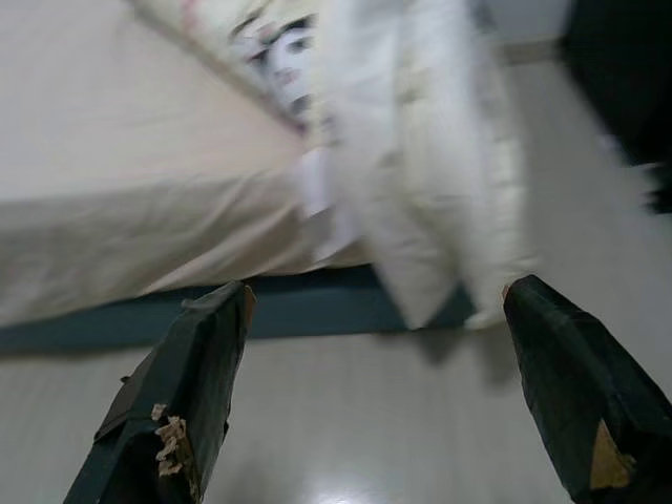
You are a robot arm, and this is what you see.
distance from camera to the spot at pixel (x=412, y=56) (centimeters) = 42.8
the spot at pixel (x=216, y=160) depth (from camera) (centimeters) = 53.9
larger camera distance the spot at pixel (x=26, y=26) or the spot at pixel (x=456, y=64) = spot at pixel (x=26, y=26)
